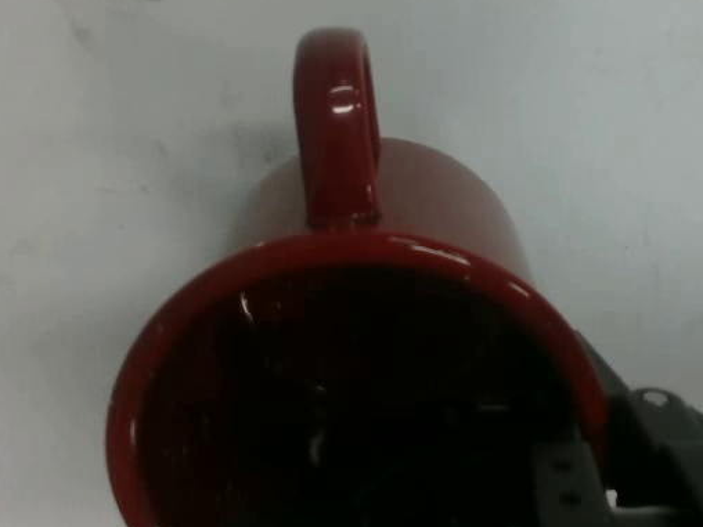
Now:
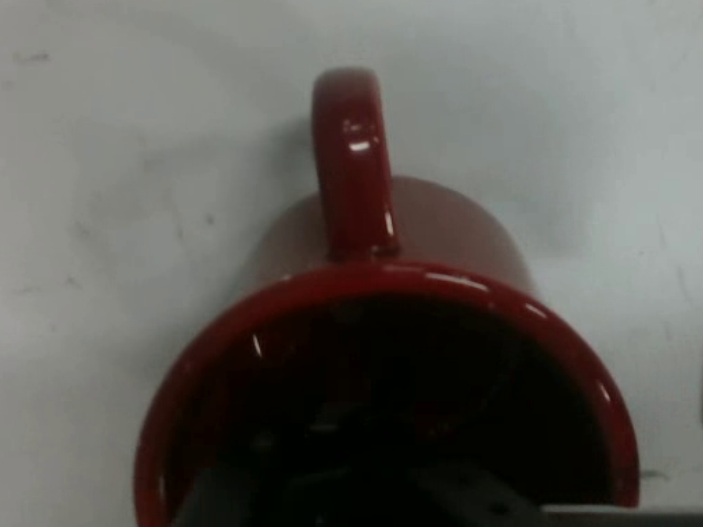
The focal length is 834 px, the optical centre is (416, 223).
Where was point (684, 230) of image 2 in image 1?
[667, 233]
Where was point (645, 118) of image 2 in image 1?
[648, 131]
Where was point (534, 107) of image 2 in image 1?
[556, 106]
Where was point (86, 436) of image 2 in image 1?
[132, 324]
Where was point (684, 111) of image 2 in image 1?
[682, 131]
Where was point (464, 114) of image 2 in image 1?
[496, 103]
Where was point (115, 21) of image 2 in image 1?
out of view
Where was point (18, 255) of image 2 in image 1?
[106, 160]
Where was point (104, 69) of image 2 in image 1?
[205, 17]
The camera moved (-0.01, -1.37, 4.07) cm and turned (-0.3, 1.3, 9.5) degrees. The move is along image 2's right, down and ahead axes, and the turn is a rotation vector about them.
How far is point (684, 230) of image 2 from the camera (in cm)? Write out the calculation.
Match in image 1: (667, 233)
Lens distortion: small
With the camera's turn undone = (667, 233) rotated by (0.3, -1.3, -9.5) degrees = (644, 189)
Shift in y = 189 - 230 = -41 px
Pixels from centre = 189 - 223 = -34 px
Depth = (focal length · move down - pixels from centre · move ahead) / shift = (834 · (-1.37) - (-34) · 4.07) / (-41) = (-1142.58 - (-138.38)) / (-41) = -1004.2 / (-41) = 24.5 cm
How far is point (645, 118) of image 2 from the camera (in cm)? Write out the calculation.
Match in image 1: (648, 131)
Lens distortion: small
With the camera's turn undone = (648, 131) rotated by (0.3, -1.3, -9.5) degrees = (609, 92)
Shift in x = 609 - 645 = -36 px
Pixels from centre = 609 - 416 = 193 px
Depth = (focal length · move right - pixels from centre · move ahead) / shift = (834 · (-0.01) - 193 · 4.07) / (-36) = (-8.34 - 785.51) / (-36) = -793.85 / (-36) = 22.1 cm
